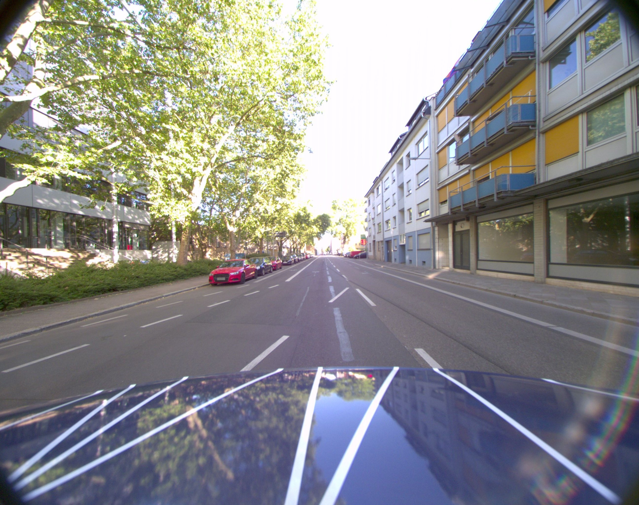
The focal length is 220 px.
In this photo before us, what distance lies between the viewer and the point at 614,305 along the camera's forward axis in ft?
20.0

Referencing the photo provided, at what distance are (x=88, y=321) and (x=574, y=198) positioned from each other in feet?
52.3

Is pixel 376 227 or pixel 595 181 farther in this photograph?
pixel 376 227

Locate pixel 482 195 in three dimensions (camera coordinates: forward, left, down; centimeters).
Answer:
(1022, -735, -272)

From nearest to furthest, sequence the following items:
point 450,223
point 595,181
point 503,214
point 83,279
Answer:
point 595,181 → point 83,279 → point 503,214 → point 450,223

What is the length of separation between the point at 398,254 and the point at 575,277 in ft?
60.6

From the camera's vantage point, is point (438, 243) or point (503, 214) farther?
point (438, 243)

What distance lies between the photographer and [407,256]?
23.3 metres

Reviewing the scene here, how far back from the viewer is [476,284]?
1049cm

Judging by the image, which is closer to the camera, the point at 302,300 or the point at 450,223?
the point at 302,300

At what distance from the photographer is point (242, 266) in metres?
13.2

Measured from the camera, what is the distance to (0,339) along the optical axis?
492 cm

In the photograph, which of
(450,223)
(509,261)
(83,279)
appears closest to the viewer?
(83,279)

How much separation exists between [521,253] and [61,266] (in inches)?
1052

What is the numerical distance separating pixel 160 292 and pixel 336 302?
8651 mm

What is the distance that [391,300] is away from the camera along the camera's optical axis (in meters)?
7.67

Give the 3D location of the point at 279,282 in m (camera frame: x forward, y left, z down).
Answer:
(13.32, 2.43, 1.63)

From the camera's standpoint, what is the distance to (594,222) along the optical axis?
41.6ft

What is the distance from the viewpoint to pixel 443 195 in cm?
1628

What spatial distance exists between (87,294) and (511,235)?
20133 mm

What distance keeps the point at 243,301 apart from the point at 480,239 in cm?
1303

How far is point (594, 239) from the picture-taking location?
500 inches

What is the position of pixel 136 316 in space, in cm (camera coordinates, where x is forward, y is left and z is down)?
(682, 561, 187)
